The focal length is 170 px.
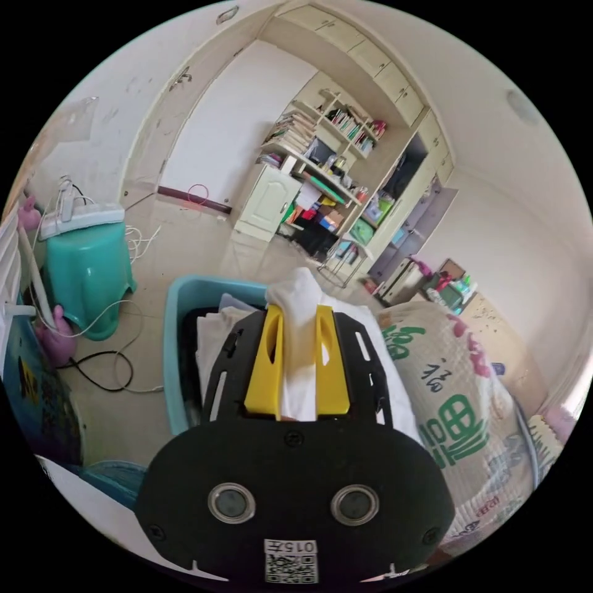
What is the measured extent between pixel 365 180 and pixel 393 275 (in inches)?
67.83

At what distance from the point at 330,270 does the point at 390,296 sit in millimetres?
1235

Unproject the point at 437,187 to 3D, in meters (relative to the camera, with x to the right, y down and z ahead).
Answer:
(2.790, -2.316, 2.387)

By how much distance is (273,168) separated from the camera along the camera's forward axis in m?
1.73

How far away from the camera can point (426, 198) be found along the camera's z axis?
256.9cm

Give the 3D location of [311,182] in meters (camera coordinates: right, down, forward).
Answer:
(0.141, -1.599, 2.020)

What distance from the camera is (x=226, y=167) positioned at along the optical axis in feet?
6.53

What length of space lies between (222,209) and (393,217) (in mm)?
2842

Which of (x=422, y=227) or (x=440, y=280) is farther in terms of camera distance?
(x=422, y=227)

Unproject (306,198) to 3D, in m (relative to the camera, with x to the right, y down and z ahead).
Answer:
(0.088, -1.468, 2.233)

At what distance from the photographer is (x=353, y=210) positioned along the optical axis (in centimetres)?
222.0

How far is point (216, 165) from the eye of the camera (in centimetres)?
192.2

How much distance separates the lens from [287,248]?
8.467 ft

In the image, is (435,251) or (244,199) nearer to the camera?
(244,199)

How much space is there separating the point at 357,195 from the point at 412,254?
1530 mm

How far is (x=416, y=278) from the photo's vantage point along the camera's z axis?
8.699 ft

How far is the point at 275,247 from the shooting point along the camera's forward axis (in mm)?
2421

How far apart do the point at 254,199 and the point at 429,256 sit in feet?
10.73

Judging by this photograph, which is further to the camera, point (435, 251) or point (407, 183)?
point (435, 251)

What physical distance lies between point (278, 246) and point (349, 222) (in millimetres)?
1110

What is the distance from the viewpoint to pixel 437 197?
2536mm
